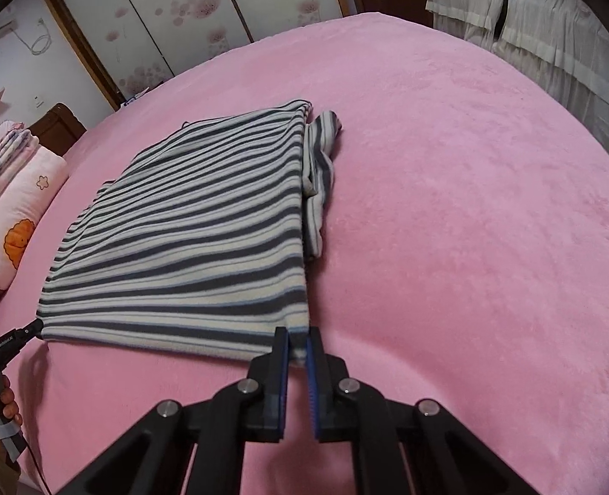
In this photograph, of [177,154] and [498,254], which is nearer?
[498,254]

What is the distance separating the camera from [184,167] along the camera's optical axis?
289 mm

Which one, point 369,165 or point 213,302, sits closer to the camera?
point 213,302

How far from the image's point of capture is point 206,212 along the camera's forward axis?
22.3 cm

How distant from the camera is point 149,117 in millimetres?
645

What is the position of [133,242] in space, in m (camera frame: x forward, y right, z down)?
(0.237, -0.183, -0.008)

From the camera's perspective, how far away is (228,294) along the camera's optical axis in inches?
6.72

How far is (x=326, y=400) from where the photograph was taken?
7.4 centimetres

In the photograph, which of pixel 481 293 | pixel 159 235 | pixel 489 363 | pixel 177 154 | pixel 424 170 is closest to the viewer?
pixel 489 363

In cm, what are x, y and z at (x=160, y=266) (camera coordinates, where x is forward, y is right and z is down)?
(20.6, -12.8, 1.5)

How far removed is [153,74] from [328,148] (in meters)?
2.253

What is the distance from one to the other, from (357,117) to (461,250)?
0.606 feet

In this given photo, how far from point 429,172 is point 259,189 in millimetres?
140

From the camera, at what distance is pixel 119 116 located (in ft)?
3.431

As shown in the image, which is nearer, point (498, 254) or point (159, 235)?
point (498, 254)

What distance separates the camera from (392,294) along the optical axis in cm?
14.5

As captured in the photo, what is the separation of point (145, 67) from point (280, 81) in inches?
79.03

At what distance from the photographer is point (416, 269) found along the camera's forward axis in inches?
5.82

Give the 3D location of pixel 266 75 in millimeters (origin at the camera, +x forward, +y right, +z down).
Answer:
(465, -77, -369)

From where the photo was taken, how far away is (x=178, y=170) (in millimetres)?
291

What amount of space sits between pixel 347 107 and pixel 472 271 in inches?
9.19

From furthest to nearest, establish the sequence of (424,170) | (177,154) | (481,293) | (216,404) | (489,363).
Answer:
1. (177,154)
2. (424,170)
3. (481,293)
4. (489,363)
5. (216,404)

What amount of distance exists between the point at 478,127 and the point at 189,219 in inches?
11.75
